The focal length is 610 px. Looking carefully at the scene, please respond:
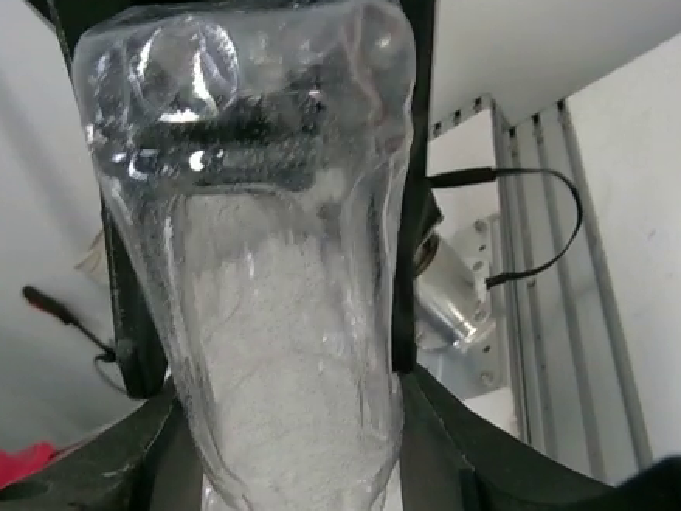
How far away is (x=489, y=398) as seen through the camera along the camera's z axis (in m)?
0.46

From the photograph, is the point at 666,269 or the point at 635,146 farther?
the point at 635,146

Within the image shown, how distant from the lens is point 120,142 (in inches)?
3.79

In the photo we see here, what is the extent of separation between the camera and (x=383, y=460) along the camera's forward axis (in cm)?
13.1

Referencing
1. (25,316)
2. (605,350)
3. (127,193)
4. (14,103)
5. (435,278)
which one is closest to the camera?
(127,193)

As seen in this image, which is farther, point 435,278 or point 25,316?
point 25,316

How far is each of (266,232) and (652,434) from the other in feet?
1.16

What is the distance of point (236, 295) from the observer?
10.7 cm

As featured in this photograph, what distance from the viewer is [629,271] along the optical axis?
46.4 cm

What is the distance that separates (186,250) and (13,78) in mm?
884

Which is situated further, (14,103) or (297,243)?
(14,103)

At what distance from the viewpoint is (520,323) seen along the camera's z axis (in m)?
0.50

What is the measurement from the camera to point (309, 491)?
126 millimetres

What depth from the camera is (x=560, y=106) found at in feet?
2.17

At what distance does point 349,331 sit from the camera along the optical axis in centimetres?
11.7

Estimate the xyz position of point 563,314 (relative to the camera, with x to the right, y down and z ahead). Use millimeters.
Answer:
(173, 46, 479)

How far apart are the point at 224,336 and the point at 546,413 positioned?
14.81 inches

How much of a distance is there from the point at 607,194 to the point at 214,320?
19.46 inches

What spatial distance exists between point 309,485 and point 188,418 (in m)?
0.03

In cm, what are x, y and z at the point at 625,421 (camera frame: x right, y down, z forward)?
(18.1, 10.6, 39.0)

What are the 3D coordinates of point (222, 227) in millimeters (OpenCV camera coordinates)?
(-20, -5, 104)

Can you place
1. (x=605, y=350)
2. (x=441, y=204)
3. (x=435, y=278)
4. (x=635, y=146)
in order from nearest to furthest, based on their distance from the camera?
(x=605, y=350) → (x=435, y=278) → (x=635, y=146) → (x=441, y=204)

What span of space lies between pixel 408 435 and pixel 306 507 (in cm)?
3.1
